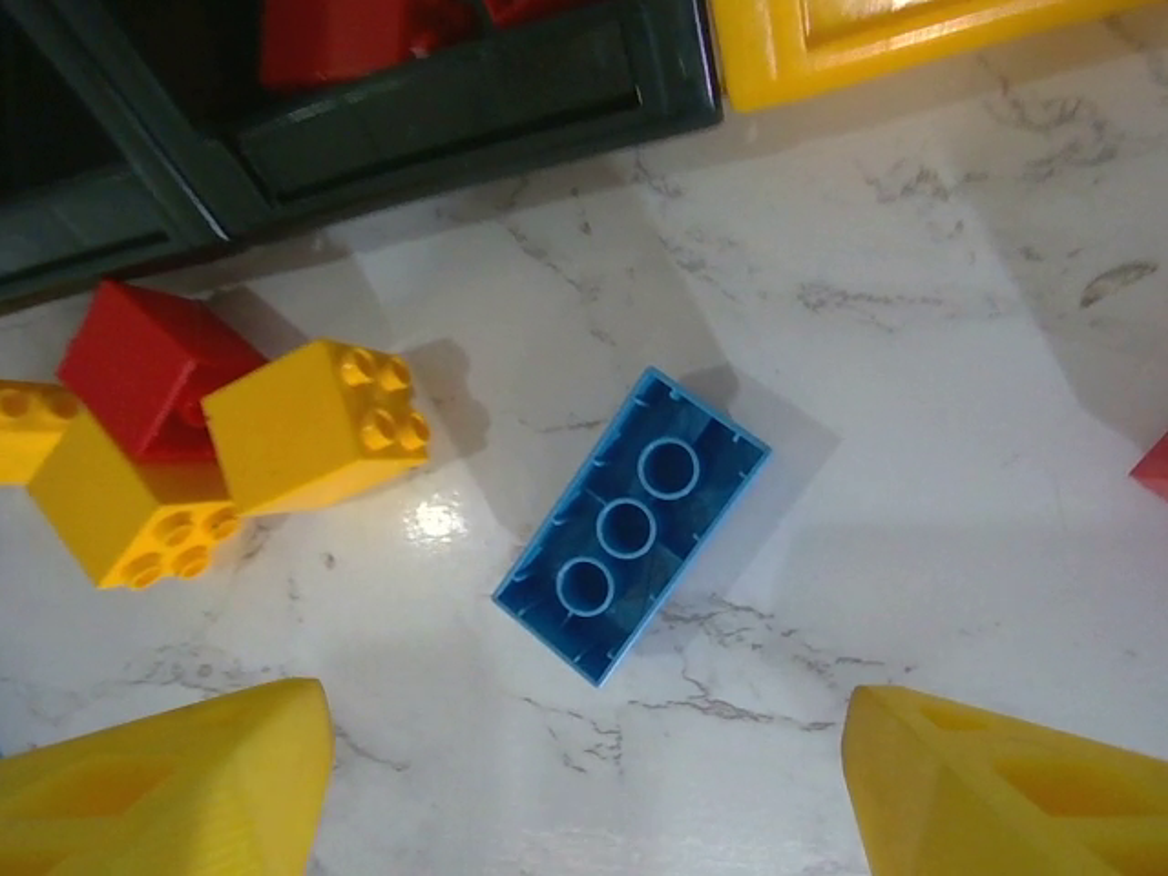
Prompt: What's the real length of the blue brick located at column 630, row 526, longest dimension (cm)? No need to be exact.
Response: Around 6 centimeters.

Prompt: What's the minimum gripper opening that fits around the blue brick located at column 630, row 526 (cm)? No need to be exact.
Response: Around 3 centimeters.

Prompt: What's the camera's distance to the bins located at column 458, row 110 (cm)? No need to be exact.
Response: Around 15 centimeters.

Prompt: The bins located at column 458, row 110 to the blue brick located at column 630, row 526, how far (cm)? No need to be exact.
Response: Around 10 centimeters.

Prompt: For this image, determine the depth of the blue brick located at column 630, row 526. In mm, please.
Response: Around 158 millimeters.

